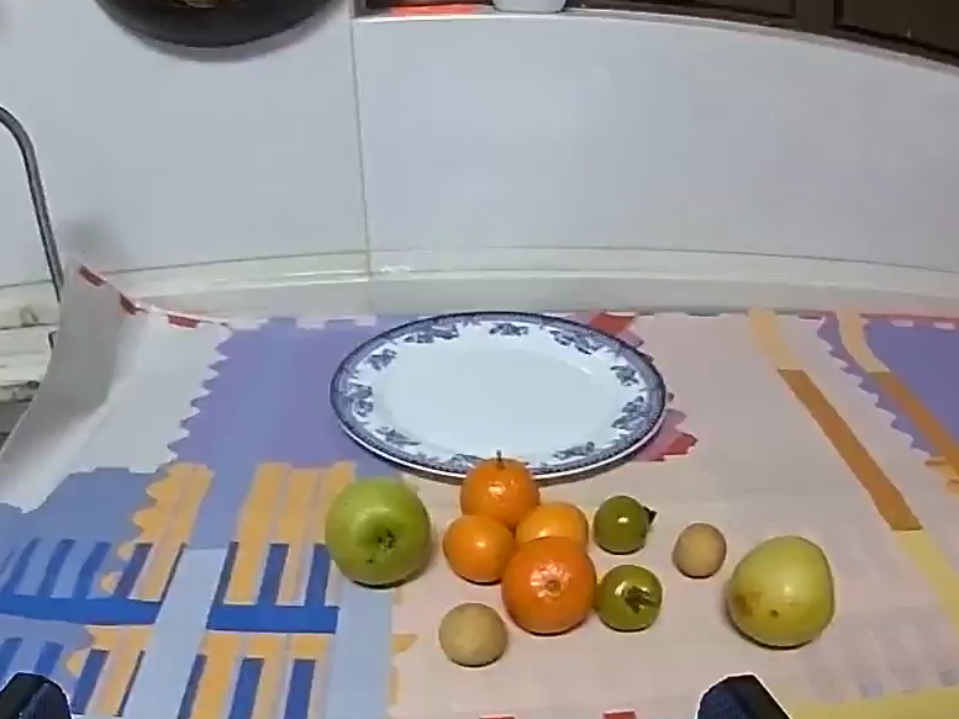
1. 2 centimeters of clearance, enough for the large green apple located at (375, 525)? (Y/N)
N
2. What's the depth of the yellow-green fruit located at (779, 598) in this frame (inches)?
It's 11.2 inches away.
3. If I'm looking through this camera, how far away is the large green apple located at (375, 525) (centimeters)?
Depth: 33.8 centimeters.
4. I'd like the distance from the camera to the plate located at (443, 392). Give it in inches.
The plate located at (443, 392) sits about 19.8 inches away.
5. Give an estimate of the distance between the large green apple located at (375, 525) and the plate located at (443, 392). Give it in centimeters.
Roughly 18.8 centimeters in a straight line.
